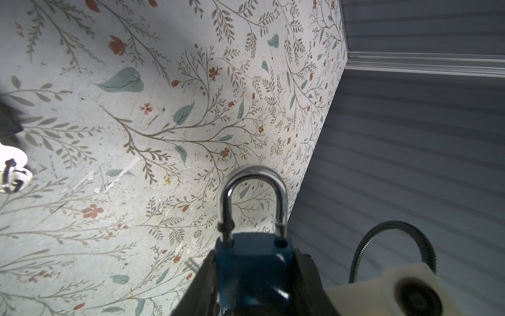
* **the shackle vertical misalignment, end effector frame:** Up 1.8 inches.
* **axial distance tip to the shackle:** 0.4 inches.
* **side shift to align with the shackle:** Right 0.2 inches.
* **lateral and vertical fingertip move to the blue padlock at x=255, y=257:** Right 0.1 inches; up 0.6 inches.
